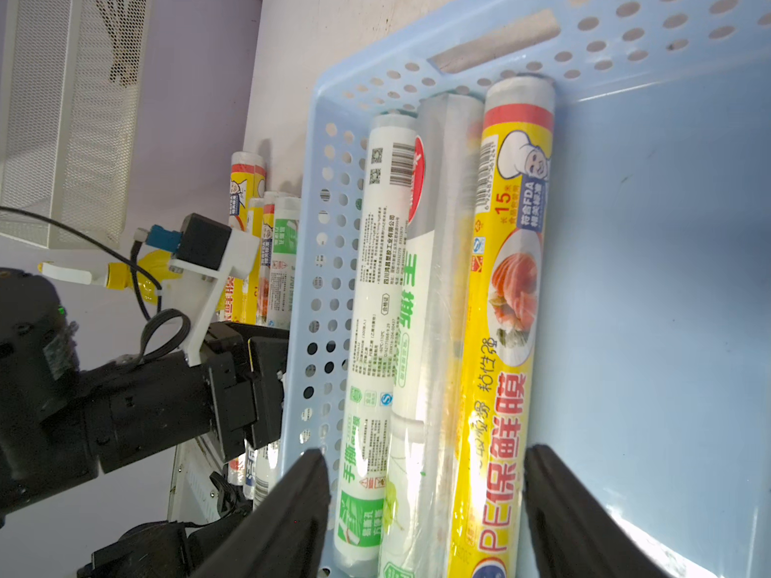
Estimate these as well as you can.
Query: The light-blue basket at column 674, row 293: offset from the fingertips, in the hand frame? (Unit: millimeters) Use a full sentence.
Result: The gripper-frame move from the fingertips to the light-blue basket at column 674, row 293 is 119 millimetres to the right, 10 millimetres up and 77 millimetres forward.
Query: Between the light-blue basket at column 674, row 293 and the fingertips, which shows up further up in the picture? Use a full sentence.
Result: In the picture, the light-blue basket at column 674, row 293 appears further up.
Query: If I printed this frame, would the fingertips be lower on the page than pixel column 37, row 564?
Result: No.
